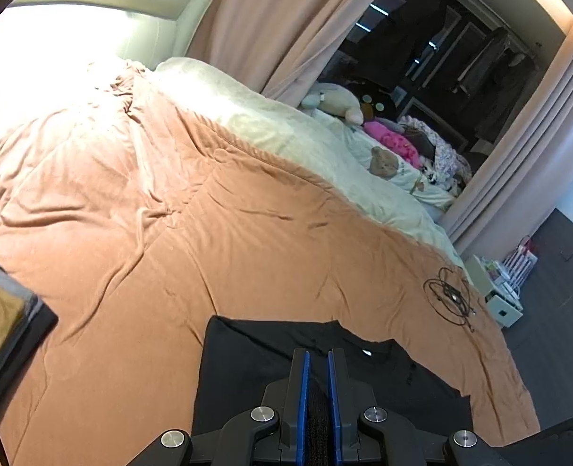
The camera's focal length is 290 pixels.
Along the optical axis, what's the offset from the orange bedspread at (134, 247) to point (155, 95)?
around 27.5 cm
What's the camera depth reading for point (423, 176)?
around 160.3 cm
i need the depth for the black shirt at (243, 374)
around 36.2 cm
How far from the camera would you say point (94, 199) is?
around 47.2 cm
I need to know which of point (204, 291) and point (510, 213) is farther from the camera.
point (510, 213)
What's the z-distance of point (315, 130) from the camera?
around 119.8 cm
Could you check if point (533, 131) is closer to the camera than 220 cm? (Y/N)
Y
